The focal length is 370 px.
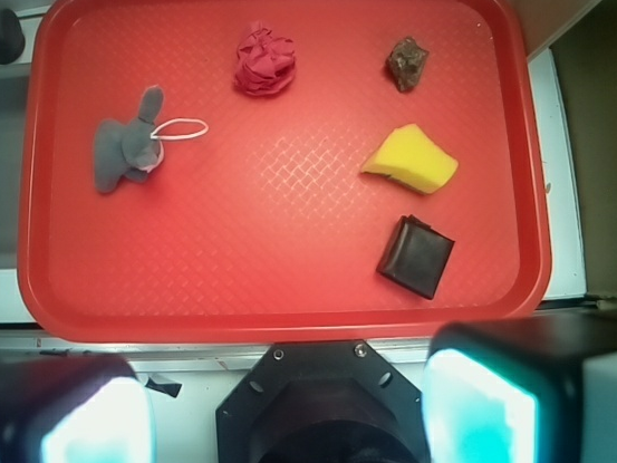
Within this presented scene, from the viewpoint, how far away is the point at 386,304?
0.957ft

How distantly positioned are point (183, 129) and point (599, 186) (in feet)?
1.130

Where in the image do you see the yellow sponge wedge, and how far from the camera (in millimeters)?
(411, 163), 274 millimeters

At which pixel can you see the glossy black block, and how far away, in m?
[415, 256], 0.275 m

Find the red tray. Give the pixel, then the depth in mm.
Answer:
(286, 278), 288 mm

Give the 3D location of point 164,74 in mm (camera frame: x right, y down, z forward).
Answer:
(-119, -131, 295)

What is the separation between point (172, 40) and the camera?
11.75 inches

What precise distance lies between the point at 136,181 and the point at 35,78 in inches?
4.89

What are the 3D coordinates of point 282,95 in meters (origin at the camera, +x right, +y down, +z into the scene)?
(-0.021, -0.112, 0.300)

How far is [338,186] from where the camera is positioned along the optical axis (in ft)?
0.975

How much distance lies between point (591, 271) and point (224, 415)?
1.041 ft

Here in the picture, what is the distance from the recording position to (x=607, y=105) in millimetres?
278

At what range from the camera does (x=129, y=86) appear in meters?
0.292

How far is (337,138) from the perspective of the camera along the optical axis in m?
0.301

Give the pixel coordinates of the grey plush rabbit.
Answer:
(127, 151)

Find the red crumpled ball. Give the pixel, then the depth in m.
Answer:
(266, 60), 0.270 m

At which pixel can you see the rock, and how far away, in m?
(406,63), 0.295 m

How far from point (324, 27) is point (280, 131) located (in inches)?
3.95

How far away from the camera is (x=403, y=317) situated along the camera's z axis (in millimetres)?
282

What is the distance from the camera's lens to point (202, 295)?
283mm
